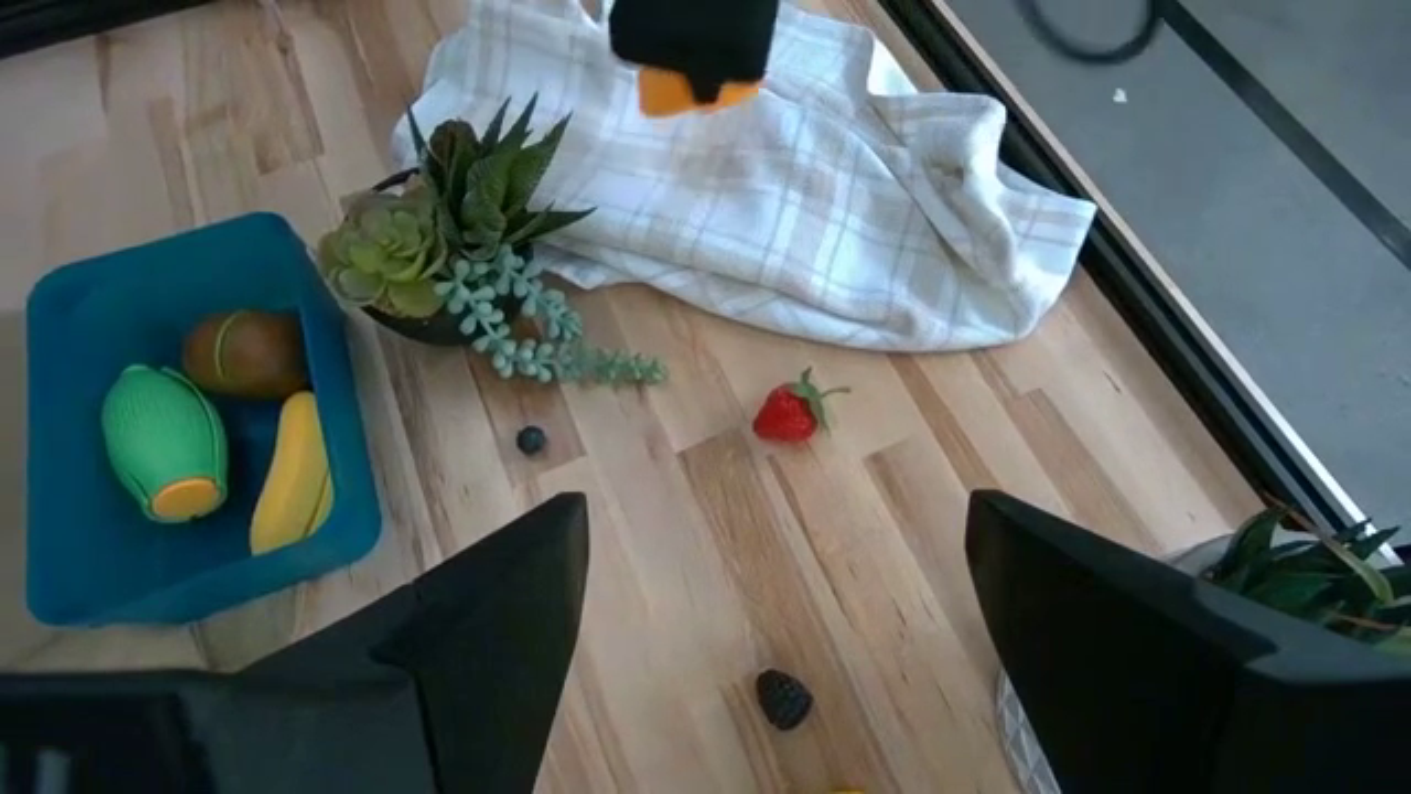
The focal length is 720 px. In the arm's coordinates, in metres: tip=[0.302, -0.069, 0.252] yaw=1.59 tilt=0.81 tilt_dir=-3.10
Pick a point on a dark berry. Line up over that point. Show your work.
Dark berry: at (781, 702)
Going straight down, the gripper lands at: (754, 673)
Gap right in the image ≈ 0.012 m
Gap up in the image ≈ -0.013 m
Image right, in the arm's axes = (cos(yaw), sin(yaw)) = (cos(1.59), sin(1.59)) = (-0.019, 1.000)
Image up, in the arm's axes = (-sin(yaw), cos(yaw)) = (-1.000, -0.019)
Move = gap right · image right + gap up · image up = 0.012 · (-0.019, 1.000) + (-0.013) · (-1.000, -0.019) = (0.013, 0.012) m
Target = tip + move = (0.302, -0.069) + (0.013, 0.012) = (0.315, -0.057) m
Length of the move = √(0.013² + 0.012²) = 0.018 m
Lined up already (within 0.02 m)? 0.018 < 0.02, so yes
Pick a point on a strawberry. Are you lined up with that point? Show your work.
Strawberry: at (790, 411)
Going straight down, the gripper lands at: (754, 673)
Gap right in the image ≈ 0.019 m
Gap up in the image ≈ 0.127 m
Image right, in the arm's axes = (cos(yaw), sin(yaw)) = (cos(1.59), sin(1.59)) = (-0.019, 1.000)
Image up, in the arm's axes = (-sin(yaw), cos(yaw)) = (-1.000, -0.019)
Move = gap right · image right + gap up · image up = 0.019 · (-0.019, 1.000) + 0.127 · (-1.000, -0.019) = (-0.127, 0.017) m
Target = tip + move = (0.302, -0.069) + (-0.127, 0.017) = (0.175, -0.052) m
Length of the move = √((-0.127)² + 0.017²) = 0.128 m
Lined up (within 0.02 m)? 0.128 ≥ 0.02, so no
